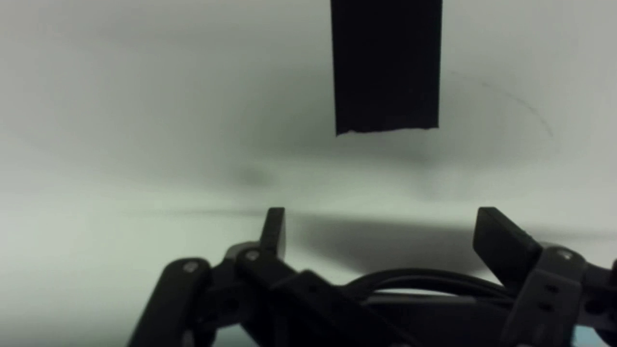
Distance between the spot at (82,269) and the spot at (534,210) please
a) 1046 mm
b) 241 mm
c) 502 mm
b
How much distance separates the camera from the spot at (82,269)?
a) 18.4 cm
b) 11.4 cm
a
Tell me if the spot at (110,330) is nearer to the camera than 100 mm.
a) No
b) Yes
a
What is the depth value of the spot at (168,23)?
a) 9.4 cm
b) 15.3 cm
b
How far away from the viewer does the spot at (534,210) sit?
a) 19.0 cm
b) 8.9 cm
a
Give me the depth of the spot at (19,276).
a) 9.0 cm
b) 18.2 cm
b
